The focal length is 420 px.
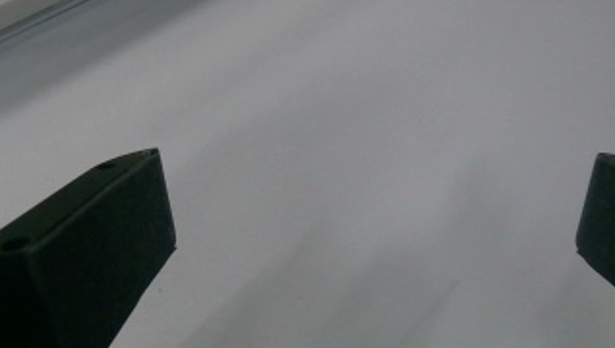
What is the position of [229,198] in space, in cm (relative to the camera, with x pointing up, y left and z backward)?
(-0.8, 2.7, -14.9)

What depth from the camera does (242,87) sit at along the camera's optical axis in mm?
174

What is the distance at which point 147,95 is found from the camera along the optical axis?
0.576 feet

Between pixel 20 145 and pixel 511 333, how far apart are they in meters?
0.183

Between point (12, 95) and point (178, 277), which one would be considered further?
point (12, 95)

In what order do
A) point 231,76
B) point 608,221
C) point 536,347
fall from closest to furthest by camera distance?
point 608,221, point 536,347, point 231,76

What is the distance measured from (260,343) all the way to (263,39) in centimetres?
12.6

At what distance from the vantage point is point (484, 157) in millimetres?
149

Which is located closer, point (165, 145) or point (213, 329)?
point (213, 329)

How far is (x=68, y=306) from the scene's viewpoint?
6.5 centimetres

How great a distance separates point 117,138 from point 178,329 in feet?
0.258

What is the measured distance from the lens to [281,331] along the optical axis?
12.4cm

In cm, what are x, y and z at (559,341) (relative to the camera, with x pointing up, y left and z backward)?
(-4.9, -7.4, -11.6)

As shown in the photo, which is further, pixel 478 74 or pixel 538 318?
pixel 478 74

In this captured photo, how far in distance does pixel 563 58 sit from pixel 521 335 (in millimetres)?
120

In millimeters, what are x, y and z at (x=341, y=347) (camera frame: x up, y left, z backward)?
(-50, -10, -120)

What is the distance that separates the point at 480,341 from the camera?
11.8 cm

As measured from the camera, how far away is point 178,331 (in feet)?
0.416

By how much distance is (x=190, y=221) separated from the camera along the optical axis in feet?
0.477

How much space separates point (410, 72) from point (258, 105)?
2.53 inches

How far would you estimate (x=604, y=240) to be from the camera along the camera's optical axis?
3.05 inches

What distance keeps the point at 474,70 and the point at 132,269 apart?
0.150 m

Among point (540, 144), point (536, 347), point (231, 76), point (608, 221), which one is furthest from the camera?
point (231, 76)
